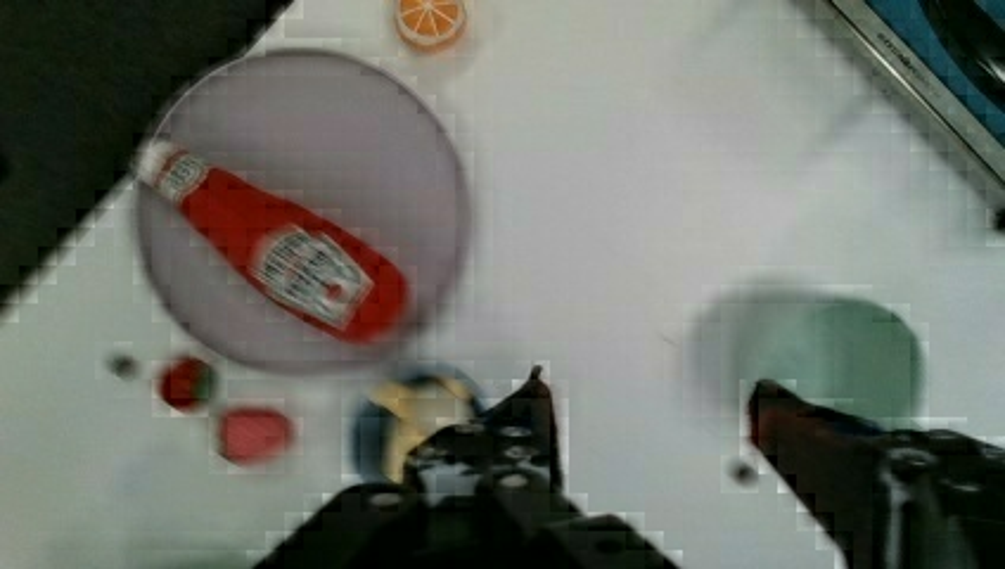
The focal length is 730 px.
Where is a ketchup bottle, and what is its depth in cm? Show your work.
Pixel: (309, 266)
Endpoints: (246, 275), (290, 202)
Apparent span = √((290 - 246)² + (275 - 202)²) = 85 px
Physical span ≈ 6.1 cm
Distance from the camera = focal length · physical span / apparent span = 730 · 6.1 / 85 = 52.4 cm
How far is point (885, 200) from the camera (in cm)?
58.9
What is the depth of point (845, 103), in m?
0.585
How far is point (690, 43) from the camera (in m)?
0.584
